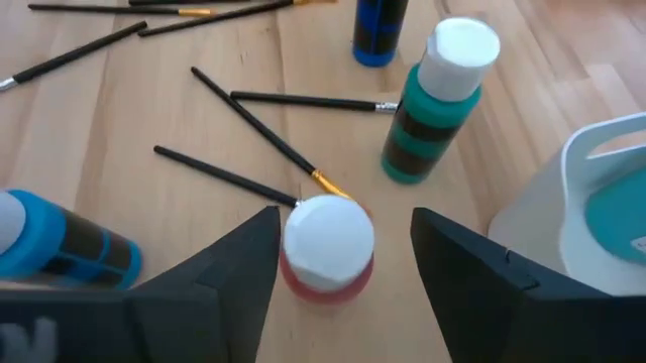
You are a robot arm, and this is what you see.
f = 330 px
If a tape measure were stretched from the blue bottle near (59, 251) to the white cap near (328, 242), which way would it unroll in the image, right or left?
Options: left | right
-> right
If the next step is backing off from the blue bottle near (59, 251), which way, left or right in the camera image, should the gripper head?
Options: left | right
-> right
